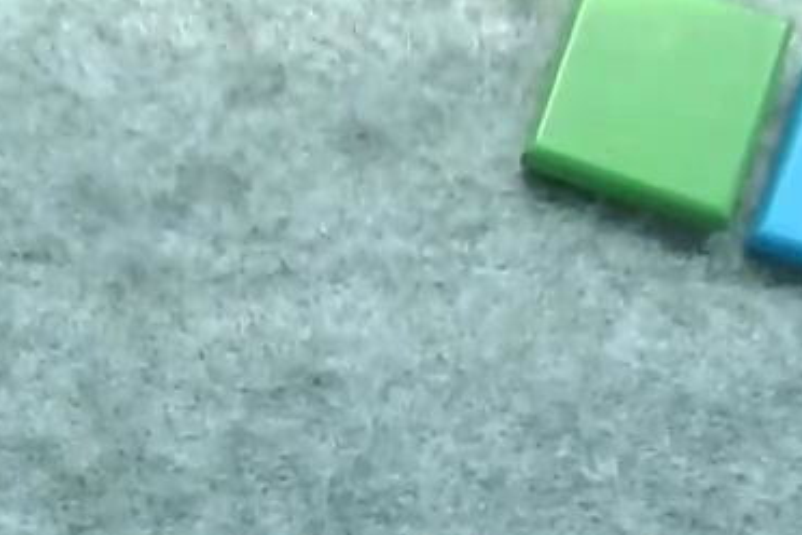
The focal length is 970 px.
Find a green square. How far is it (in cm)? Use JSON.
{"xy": [669, 70], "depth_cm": 16.1}
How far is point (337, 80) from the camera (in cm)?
16.9
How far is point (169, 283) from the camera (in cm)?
16.6
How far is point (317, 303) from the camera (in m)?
0.165
